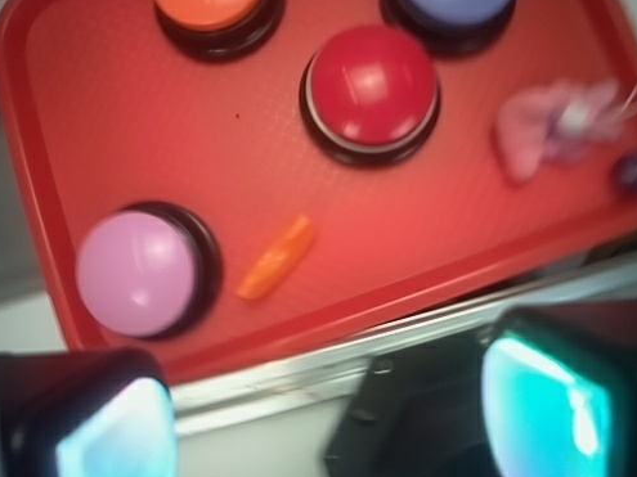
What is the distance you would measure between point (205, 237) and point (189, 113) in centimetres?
8.4

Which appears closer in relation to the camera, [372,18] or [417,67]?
[417,67]

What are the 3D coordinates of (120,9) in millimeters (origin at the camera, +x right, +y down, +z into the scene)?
(-138, -159, 283)

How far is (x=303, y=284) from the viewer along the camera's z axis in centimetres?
26.6

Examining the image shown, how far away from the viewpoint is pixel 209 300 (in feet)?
0.843

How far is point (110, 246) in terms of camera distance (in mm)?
235

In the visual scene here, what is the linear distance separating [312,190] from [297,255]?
0.042m

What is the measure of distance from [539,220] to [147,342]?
0.258 m

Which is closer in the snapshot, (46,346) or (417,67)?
(417,67)

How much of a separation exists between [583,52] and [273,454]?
1.075ft

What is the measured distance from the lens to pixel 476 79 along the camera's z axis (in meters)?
0.265

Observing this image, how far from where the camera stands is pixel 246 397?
0.258 meters

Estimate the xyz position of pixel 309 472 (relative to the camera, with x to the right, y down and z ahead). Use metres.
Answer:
(-0.006, 0.143, 0.260)

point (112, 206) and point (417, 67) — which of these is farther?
point (112, 206)

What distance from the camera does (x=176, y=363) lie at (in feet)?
0.872

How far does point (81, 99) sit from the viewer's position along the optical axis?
0.923 feet

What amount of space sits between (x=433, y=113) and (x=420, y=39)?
0.053 meters

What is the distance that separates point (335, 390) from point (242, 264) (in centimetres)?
9.5

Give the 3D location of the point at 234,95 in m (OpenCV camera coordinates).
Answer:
(-0.055, -0.093, 0.275)

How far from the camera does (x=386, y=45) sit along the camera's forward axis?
23.3cm

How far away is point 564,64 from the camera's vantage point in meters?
0.262
